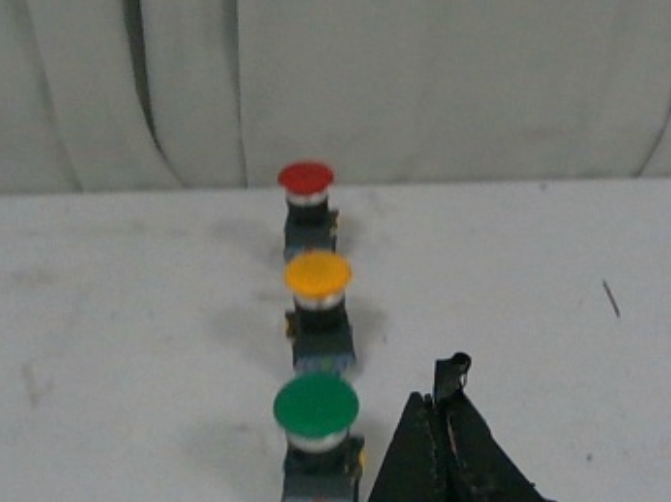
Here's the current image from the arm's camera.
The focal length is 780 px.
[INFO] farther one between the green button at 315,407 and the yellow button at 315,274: yellow button
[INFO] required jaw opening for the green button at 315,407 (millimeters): 36
